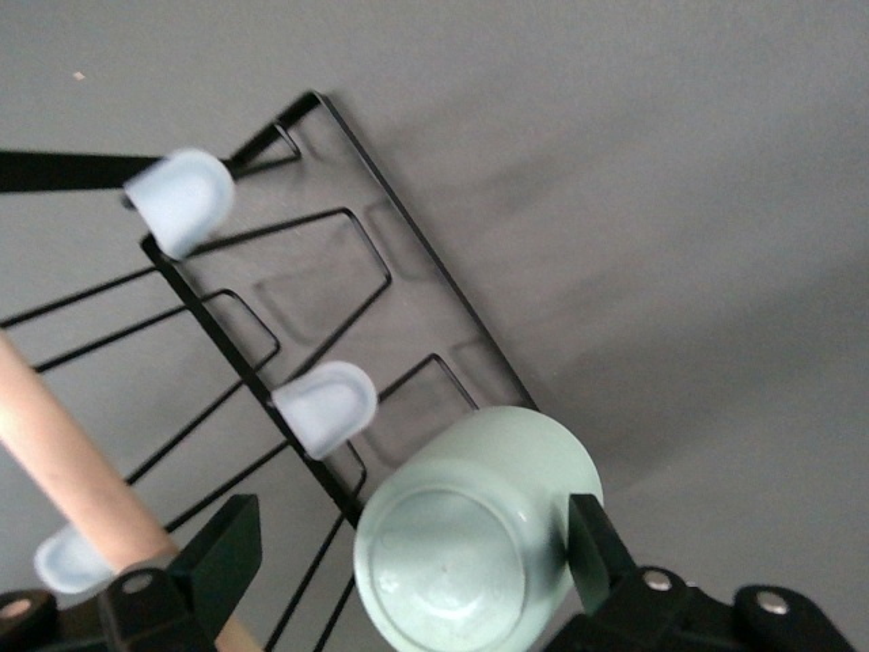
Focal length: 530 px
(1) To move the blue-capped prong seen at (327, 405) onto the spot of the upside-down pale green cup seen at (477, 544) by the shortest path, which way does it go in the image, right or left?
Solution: right
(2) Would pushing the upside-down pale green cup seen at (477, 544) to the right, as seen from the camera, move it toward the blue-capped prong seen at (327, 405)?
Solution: no
